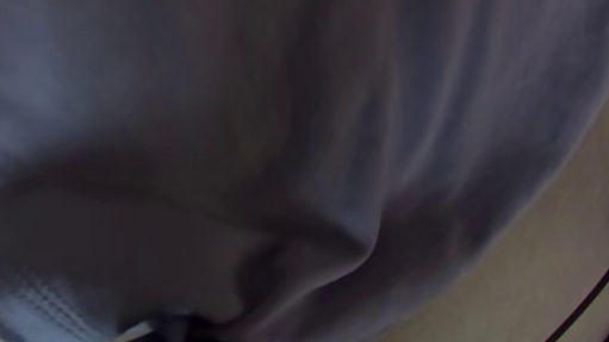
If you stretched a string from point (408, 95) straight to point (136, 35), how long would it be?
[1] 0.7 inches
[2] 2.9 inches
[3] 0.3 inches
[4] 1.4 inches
2

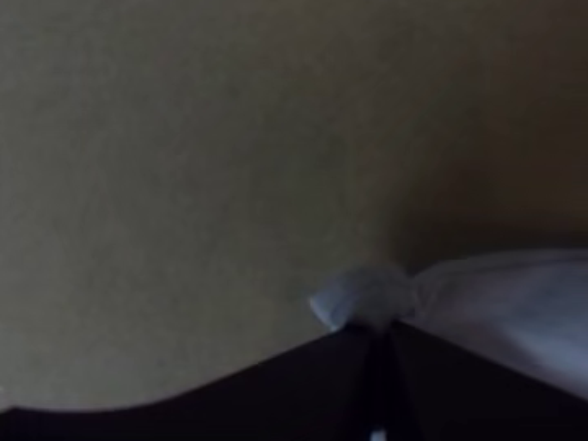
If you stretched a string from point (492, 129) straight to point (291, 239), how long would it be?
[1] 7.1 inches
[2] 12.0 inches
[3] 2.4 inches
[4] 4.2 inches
3

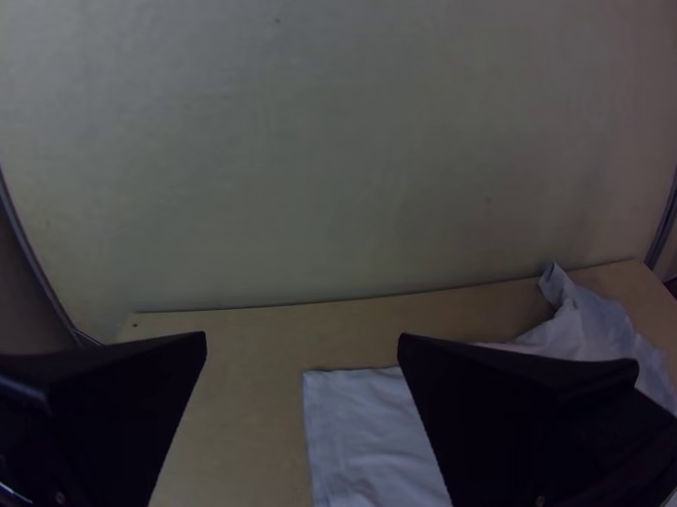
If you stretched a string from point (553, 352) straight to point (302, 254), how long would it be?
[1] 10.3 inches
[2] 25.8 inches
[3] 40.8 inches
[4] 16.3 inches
4

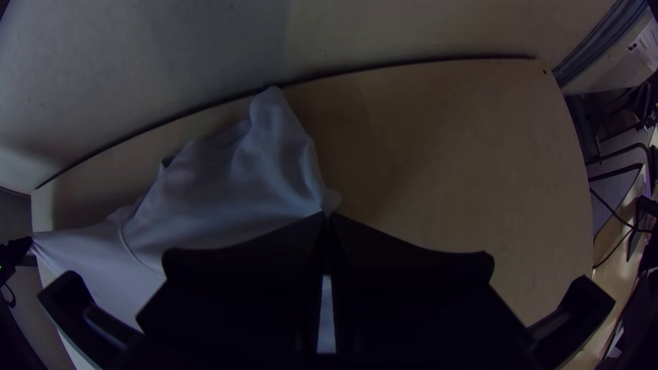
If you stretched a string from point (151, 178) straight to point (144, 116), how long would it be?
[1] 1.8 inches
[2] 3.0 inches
2

